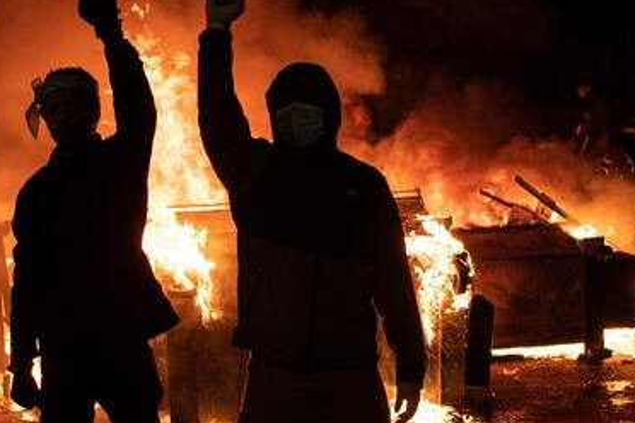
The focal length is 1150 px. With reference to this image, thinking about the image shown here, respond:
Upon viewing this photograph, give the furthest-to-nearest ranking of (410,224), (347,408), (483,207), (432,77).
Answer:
(432,77), (483,207), (410,224), (347,408)

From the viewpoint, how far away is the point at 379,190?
377 centimetres

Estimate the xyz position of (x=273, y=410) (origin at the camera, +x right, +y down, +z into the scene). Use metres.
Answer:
(-0.14, 0.63, 3.64)

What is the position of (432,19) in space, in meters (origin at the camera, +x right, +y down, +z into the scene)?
(1.50, -2.51, 15.47)

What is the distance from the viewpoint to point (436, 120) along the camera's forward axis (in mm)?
12910

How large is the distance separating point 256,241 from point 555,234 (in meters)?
5.39

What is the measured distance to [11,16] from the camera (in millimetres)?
11140

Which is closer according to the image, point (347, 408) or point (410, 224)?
point (347, 408)

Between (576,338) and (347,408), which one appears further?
(576,338)

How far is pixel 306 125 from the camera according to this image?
370 cm

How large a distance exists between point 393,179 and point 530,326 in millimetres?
3511

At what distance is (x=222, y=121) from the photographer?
367 cm

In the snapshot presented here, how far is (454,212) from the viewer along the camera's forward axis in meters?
11.3

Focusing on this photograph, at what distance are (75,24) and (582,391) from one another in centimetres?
619

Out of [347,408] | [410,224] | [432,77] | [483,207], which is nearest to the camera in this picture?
[347,408]

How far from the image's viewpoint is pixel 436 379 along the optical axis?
7002mm

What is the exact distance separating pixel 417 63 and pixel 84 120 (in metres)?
12.0

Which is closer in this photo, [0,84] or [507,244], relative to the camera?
[507,244]

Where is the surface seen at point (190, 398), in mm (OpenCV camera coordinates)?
(-718, 1058, 6466)

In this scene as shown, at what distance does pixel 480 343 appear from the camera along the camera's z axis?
7.45 m

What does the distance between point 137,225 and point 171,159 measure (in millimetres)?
6373

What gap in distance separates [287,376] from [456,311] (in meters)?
3.53

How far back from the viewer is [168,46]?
10.8m
